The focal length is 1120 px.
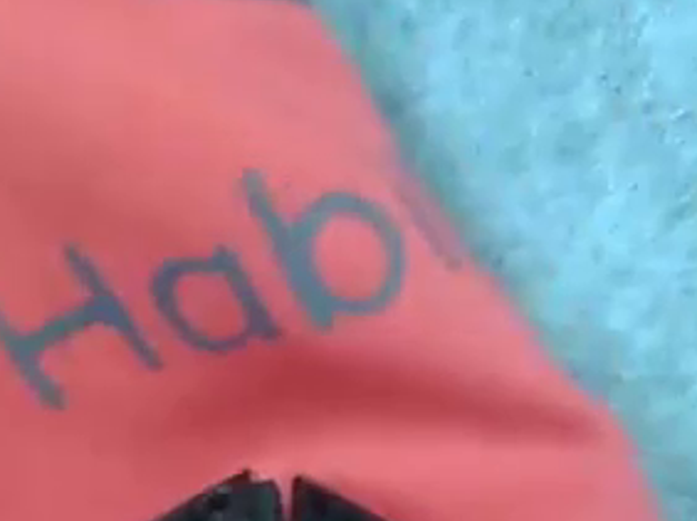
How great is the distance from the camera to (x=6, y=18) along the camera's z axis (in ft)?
0.446

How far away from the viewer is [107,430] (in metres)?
0.141

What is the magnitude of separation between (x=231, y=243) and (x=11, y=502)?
4.3 cm

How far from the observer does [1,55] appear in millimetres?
136

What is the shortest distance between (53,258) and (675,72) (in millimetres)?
85

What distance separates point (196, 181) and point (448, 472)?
48mm

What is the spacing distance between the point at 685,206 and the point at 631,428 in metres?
0.031

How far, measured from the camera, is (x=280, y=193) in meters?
0.137

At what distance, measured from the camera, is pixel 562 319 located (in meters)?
0.153

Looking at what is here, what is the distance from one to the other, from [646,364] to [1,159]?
0.292ft

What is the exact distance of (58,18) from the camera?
0.137 m

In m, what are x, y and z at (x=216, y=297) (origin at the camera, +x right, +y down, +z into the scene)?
(-0.016, 0.005, 0.138)

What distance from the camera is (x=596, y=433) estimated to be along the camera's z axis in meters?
0.143

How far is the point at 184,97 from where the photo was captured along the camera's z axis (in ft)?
0.448

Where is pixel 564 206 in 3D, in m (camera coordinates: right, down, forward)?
(0.029, -0.007, 0.152)

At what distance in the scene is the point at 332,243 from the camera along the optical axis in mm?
137

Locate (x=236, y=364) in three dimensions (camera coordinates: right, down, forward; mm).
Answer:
(-14, 13, 140)
